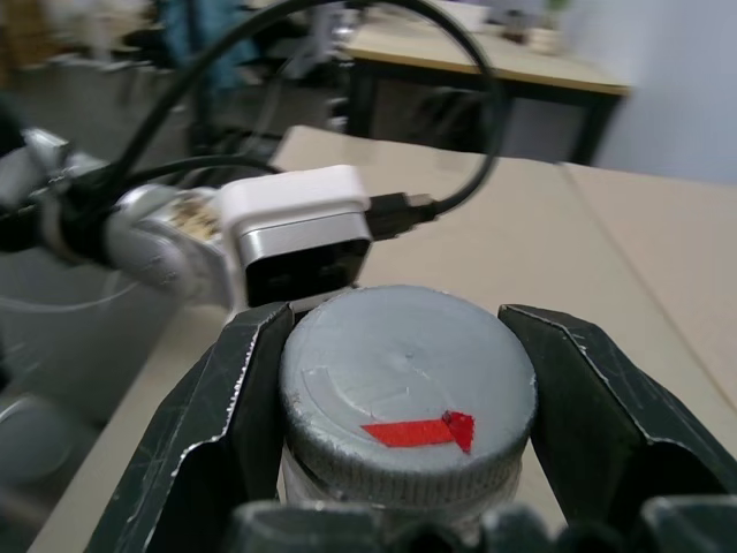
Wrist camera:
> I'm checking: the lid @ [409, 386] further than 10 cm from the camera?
no
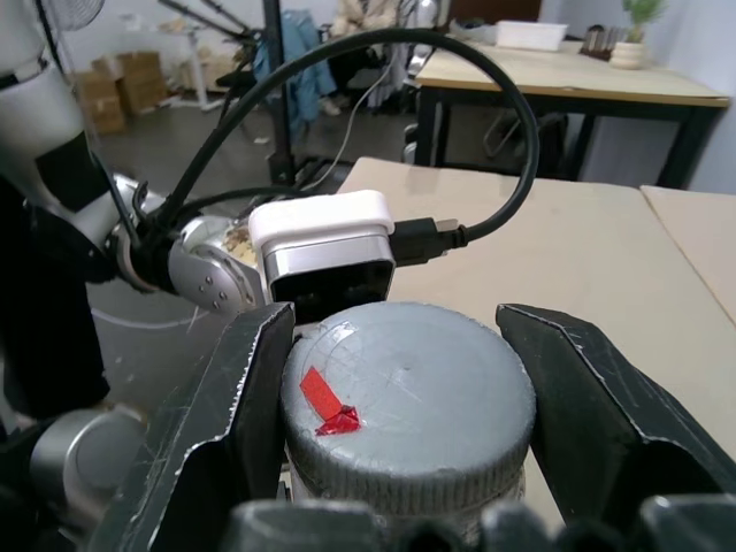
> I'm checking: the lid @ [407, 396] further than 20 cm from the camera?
no
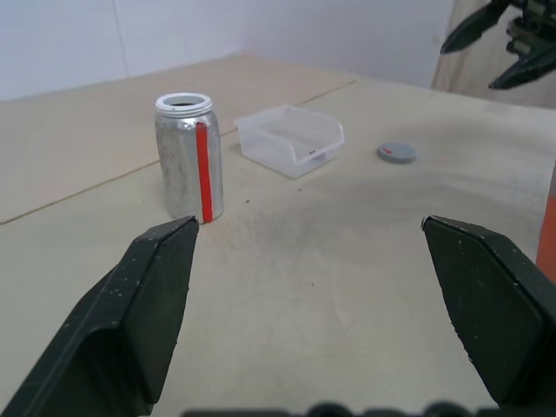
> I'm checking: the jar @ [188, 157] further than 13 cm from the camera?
yes
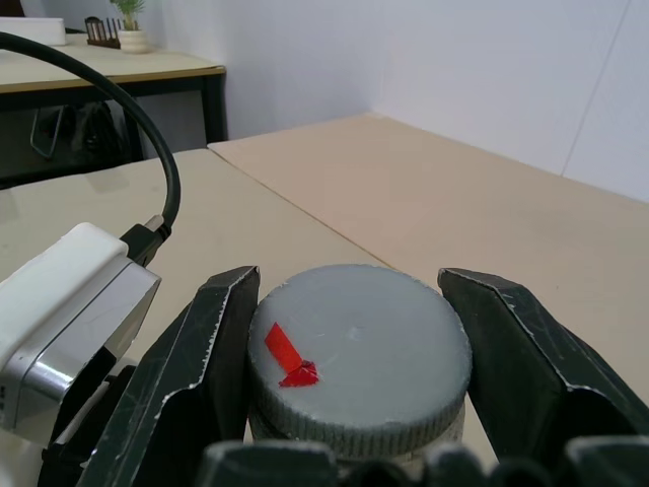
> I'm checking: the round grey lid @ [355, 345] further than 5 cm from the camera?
yes
